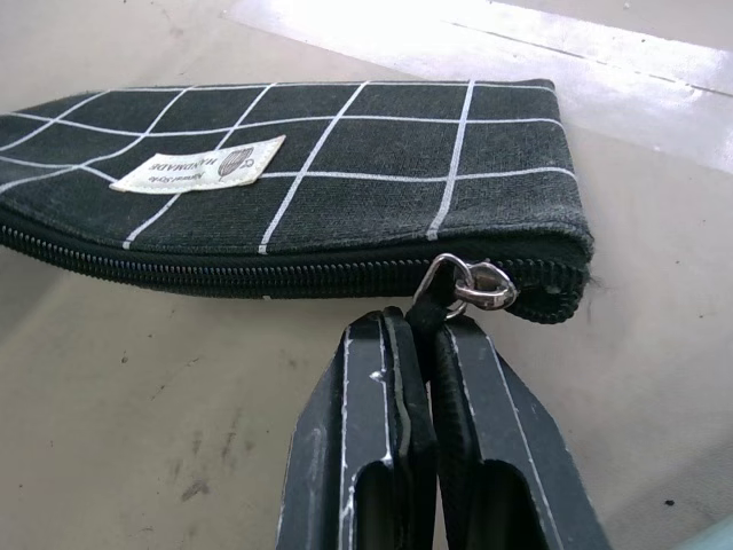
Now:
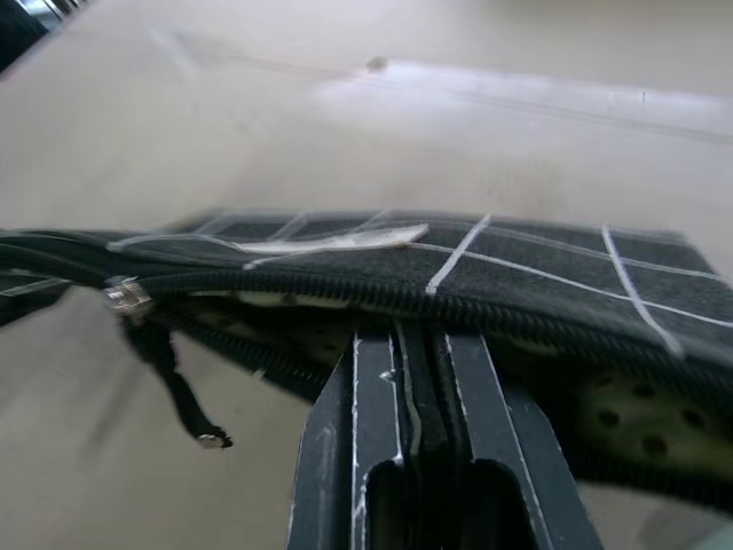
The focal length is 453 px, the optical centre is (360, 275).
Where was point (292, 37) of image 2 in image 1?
out of view
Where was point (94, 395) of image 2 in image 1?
out of view
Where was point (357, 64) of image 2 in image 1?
out of view
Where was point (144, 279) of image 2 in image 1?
on the gripper
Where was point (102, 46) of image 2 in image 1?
out of view
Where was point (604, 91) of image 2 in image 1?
[607, 32]
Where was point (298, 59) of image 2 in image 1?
out of view
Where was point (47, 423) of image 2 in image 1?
out of view
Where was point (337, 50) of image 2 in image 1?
out of view
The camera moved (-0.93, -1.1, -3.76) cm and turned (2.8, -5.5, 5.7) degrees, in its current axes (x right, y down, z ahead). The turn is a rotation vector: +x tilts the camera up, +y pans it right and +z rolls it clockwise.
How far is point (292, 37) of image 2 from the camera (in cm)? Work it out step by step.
Same point in image 1: out of view, so can't triangulate
Depth by eye ≈ 32.7 cm
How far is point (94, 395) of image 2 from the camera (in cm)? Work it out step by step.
Same point in image 1: out of view, so can't triangulate
Depth by eye ≈ 22.2 cm
